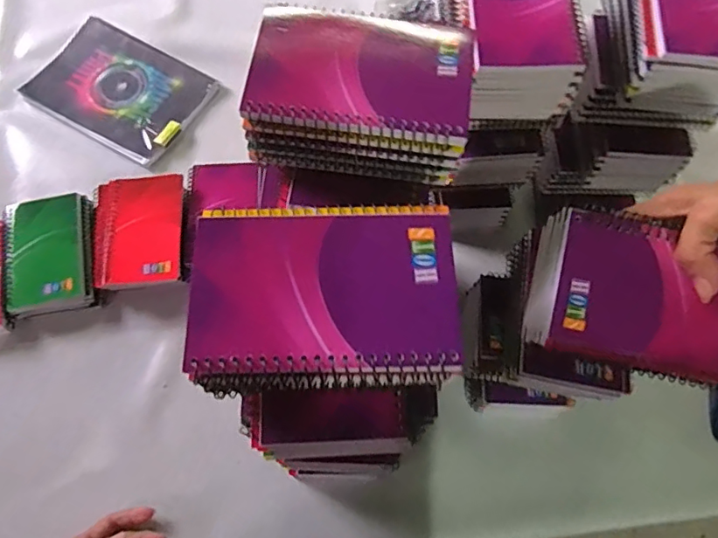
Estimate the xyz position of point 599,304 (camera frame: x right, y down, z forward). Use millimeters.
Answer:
(148, 22, 325)

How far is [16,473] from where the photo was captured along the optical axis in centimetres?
54.4

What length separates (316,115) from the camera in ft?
0.978

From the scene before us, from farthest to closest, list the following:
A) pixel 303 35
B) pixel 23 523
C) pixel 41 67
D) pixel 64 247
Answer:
pixel 41 67 > pixel 64 247 > pixel 23 523 > pixel 303 35

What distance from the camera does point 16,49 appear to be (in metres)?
0.721

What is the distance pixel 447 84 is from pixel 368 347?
0.167 metres

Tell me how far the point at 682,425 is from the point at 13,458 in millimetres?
710

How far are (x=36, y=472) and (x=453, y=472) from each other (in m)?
0.428

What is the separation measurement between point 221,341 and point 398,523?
0.378 m

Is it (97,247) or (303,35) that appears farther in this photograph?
(97,247)

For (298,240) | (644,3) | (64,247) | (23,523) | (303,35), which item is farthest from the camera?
(64,247)

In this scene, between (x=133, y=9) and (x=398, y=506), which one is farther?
(x=133, y=9)

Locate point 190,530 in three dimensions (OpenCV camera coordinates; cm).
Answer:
(-16.7, 25.8, 52.3)

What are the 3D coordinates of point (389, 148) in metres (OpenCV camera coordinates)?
(0.018, -0.072, 0.312)

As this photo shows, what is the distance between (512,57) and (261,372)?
11.80 inches

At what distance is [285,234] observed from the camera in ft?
0.899

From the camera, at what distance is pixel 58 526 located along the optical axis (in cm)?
51.7

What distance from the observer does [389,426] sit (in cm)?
29.0

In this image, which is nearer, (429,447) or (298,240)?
(298,240)

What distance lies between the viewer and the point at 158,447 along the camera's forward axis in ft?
1.808

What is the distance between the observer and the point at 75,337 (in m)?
0.585

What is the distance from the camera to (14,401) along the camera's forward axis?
1.855 ft

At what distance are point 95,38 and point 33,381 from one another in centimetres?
46.3
